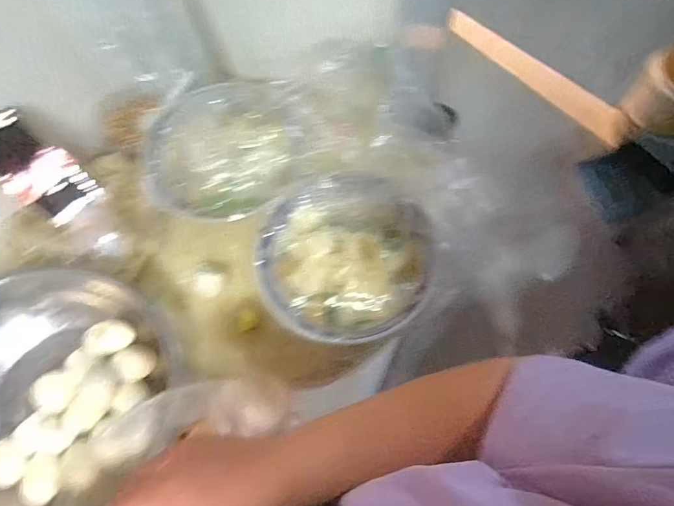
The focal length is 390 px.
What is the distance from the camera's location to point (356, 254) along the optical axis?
0.472 meters

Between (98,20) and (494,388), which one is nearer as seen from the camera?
(494,388)

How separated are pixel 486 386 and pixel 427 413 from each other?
0.051 meters

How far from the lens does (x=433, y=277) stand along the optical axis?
1.486 m

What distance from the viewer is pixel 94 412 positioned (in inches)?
18.43

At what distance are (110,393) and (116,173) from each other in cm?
28.5

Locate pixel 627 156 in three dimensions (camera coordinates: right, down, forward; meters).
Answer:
(1.086, -0.358, 1.438)

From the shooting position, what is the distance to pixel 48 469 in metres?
0.444

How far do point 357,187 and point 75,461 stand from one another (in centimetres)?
45.1

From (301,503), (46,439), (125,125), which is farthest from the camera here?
(125,125)

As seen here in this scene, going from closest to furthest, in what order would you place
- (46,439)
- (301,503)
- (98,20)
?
(301,503) → (46,439) → (98,20)

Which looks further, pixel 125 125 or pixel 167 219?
pixel 125 125

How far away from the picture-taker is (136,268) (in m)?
0.529

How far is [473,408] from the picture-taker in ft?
0.968

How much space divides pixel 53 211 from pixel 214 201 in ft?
0.721

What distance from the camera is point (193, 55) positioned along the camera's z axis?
0.595m

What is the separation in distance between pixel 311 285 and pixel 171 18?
0.415 m

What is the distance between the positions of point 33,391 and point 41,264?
15.0 cm

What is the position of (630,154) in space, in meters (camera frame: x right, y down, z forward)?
(1.085, -0.364, 1.423)

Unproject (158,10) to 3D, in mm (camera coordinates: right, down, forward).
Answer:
(-239, -324, 534)

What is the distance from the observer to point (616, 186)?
1.460 metres

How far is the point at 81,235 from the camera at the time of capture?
52.1 centimetres

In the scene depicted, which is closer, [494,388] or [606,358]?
[494,388]
